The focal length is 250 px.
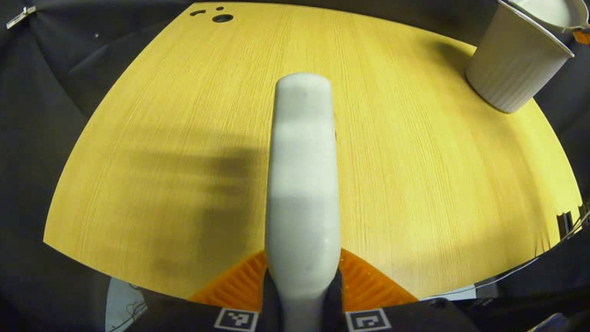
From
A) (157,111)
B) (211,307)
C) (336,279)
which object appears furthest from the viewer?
(157,111)

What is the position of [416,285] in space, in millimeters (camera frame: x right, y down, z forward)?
(141, 168, 234)

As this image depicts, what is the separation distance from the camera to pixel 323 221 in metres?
0.11

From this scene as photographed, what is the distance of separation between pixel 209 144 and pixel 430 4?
0.68 meters

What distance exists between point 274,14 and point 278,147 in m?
0.56

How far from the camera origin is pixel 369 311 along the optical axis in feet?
0.24

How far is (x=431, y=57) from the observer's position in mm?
471

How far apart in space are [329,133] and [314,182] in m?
0.03

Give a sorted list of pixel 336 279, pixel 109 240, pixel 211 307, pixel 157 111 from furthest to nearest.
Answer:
pixel 157 111, pixel 109 240, pixel 336 279, pixel 211 307

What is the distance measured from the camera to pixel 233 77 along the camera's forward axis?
36.7 centimetres

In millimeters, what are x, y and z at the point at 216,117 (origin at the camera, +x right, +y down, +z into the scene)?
(-111, -74, 323)

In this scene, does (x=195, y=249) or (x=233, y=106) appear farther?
(x=233, y=106)

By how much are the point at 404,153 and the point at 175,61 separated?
43.7 cm

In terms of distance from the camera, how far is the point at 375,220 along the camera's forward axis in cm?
27.4

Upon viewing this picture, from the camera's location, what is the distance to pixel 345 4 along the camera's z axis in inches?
20.06

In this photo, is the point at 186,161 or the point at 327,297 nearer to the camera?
the point at 327,297

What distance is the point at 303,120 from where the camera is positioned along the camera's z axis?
0.429ft

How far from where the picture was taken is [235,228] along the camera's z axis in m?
0.26

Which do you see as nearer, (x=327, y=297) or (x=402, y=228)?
(x=327, y=297)

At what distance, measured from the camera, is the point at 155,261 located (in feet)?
0.73

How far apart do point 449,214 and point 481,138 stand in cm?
20.4

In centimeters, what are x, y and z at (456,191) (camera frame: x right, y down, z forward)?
(23.4, 4.9, 29.9)

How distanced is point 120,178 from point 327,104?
287 millimetres
